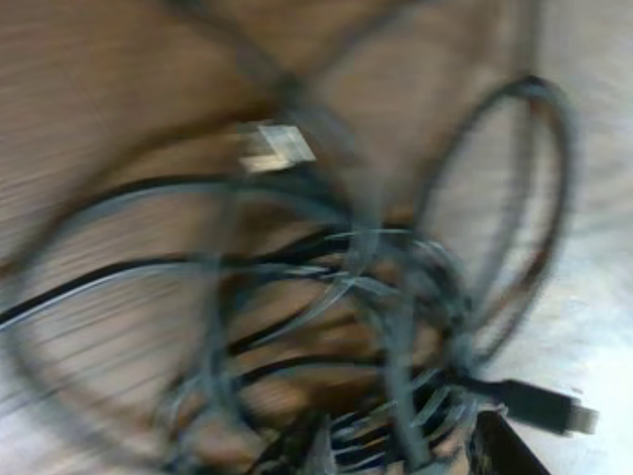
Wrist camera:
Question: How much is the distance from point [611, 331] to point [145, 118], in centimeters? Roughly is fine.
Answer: My estimate is 18 cm.

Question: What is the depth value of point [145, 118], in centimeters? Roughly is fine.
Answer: That's 14 cm.

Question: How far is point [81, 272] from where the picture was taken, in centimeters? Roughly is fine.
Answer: Close to 16 cm.

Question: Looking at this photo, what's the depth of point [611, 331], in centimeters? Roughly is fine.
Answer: Its depth is about 21 cm.

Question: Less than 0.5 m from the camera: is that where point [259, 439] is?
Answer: yes

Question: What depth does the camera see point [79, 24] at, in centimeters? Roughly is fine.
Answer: Around 13 cm.

